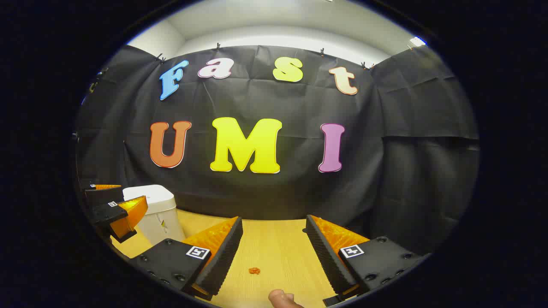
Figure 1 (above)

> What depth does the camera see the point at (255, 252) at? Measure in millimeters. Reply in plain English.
Roughly 444 mm.
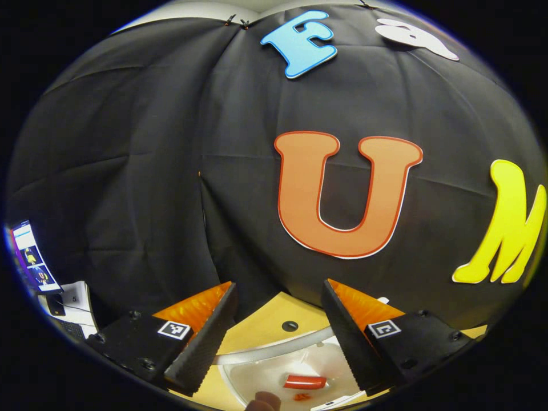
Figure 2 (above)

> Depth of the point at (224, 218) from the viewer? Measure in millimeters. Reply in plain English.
Roughly 532 mm.
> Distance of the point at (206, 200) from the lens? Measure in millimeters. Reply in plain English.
Somewhere near 548 mm.
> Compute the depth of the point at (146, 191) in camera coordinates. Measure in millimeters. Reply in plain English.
Estimated at 452 mm.
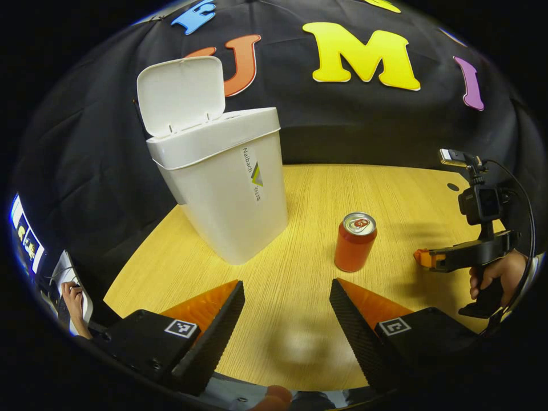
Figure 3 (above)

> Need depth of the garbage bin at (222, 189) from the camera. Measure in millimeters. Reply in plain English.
255 mm.
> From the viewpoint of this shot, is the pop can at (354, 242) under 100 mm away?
No
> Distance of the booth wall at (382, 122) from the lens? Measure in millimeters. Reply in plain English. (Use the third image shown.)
That's 433 mm.
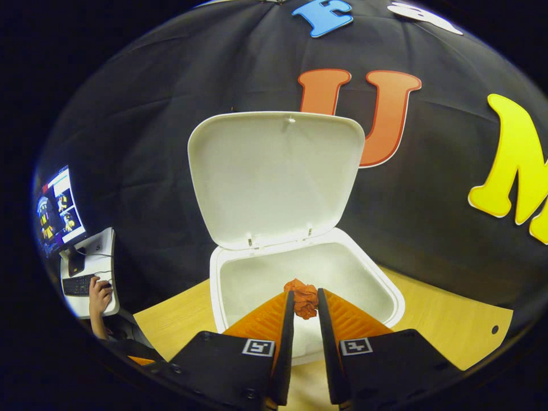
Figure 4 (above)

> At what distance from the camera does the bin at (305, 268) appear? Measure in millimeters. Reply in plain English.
Maybe 314 mm.
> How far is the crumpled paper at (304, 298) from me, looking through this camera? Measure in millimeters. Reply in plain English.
I'd say 128 mm.
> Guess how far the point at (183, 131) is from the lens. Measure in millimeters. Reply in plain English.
It's roughly 596 mm from the lens.
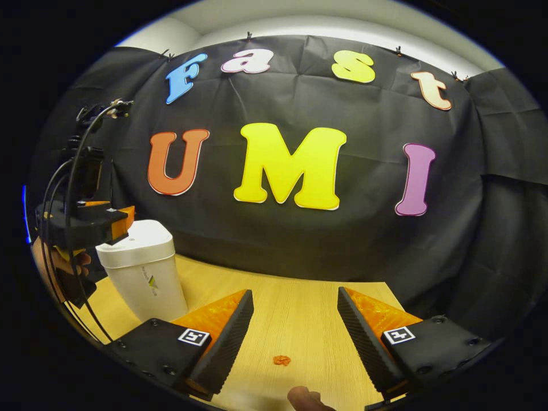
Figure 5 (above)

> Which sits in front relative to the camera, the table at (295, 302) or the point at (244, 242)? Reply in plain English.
The closer one is the table at (295, 302).
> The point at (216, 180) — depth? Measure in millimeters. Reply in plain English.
Estimated at 634 mm.
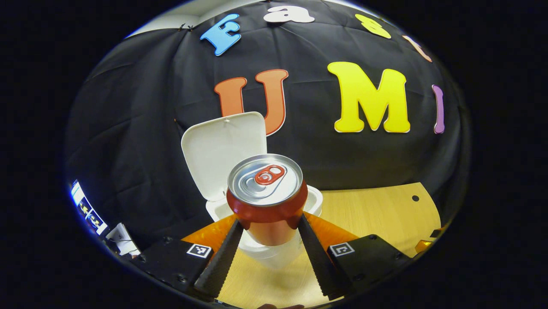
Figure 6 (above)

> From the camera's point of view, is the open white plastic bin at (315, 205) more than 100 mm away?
Yes
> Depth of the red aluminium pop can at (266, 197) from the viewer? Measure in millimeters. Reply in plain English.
About 85 mm.
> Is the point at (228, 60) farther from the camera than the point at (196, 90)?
No
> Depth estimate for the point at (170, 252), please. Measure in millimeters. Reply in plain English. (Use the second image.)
Approximately 535 mm.
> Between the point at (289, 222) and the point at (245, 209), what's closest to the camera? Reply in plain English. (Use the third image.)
The point at (245, 209) sits closer.
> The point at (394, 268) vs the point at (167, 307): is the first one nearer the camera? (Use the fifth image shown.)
No
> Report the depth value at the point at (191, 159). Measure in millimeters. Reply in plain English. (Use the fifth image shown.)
I'd estimate 651 mm.
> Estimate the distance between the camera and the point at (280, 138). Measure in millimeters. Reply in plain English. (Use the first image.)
Close to 686 mm.
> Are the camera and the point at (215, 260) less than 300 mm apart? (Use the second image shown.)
No
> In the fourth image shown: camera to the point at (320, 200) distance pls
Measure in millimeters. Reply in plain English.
Around 256 mm.
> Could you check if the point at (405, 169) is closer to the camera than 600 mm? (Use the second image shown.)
Yes
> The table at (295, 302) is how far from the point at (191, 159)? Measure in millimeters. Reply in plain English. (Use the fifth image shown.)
It comes to 706 mm.
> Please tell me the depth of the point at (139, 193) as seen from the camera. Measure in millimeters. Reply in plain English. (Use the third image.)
I'd say 657 mm.
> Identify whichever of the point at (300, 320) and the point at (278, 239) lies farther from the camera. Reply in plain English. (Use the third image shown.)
It's the point at (278, 239).
